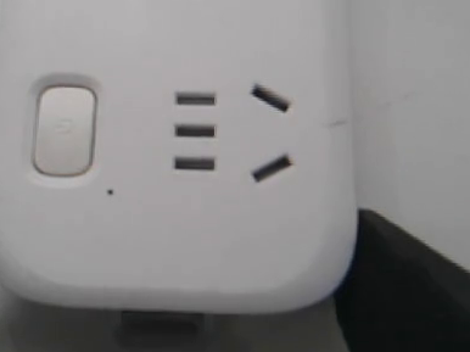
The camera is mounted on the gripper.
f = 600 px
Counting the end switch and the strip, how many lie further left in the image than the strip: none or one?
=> one
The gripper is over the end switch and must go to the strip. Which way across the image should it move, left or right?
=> right
